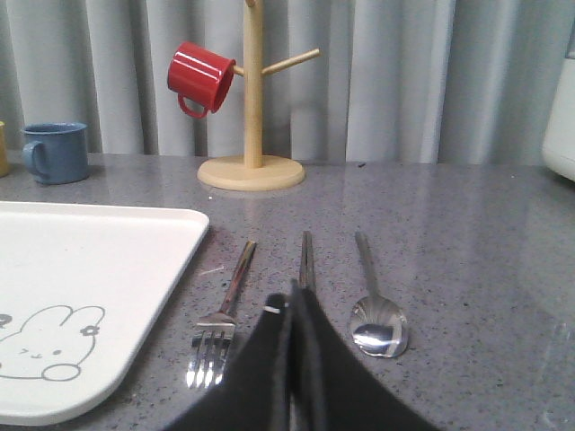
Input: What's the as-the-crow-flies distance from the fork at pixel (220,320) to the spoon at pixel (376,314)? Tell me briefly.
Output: That's roughly 105 mm.
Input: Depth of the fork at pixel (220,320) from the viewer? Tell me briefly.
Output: The fork at pixel (220,320) sits about 292 mm away.
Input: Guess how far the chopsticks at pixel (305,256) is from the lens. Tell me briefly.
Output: 385 mm from the camera.
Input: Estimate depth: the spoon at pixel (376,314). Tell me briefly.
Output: Somewhere near 300 mm.
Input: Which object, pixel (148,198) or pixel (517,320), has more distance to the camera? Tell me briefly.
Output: Farther: pixel (148,198)
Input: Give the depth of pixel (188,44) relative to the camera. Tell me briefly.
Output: 567 mm from the camera.
